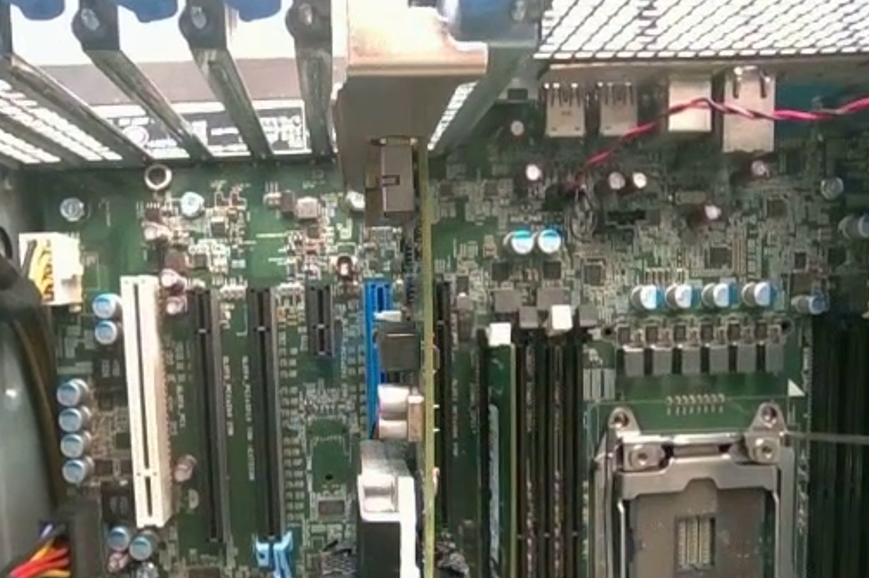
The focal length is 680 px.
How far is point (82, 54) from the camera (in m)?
0.14
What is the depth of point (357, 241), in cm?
24.1
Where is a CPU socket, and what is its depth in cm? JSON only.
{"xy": [695, 506], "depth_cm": 25.0}
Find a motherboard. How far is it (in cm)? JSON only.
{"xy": [637, 307], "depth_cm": 24.3}
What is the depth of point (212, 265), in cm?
24.0
